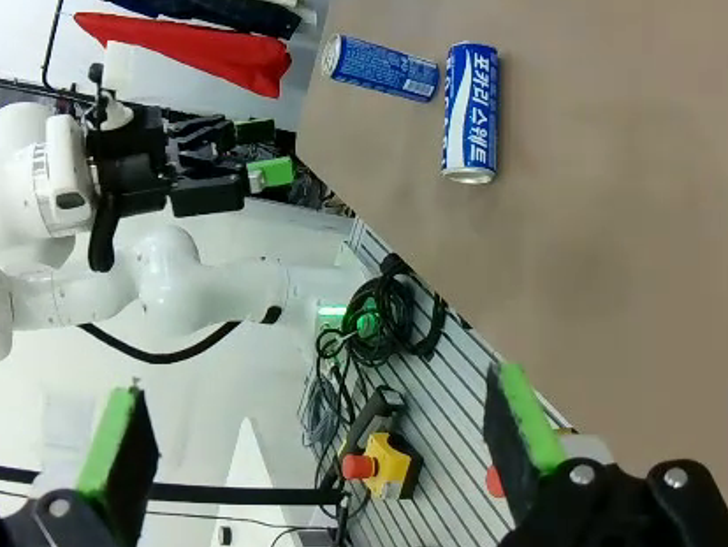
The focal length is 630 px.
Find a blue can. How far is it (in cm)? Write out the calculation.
Position in the image: (470, 65)
Edges: (468, 181), (473, 43)
Apparent size = √((473 - 468)² + (181 - 43)²) = 138 px
Real size ≈ 13.7 cm
Depth = focal length × real size / apparent size = 630 × 13.7 / 138 = 62.5 cm
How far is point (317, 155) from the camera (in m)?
1.083
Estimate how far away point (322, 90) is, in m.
1.114
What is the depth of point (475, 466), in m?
0.747
